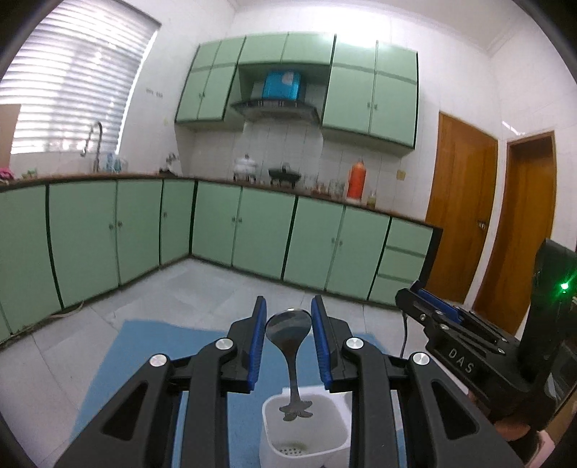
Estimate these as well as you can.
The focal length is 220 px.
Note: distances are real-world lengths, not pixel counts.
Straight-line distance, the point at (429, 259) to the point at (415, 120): 3.7 feet.
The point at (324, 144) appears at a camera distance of 6.4 feet.
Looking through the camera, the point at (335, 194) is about 5.4 feet away.
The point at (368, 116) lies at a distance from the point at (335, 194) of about 2.3 feet.
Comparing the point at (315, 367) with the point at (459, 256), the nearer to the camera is the point at (315, 367).
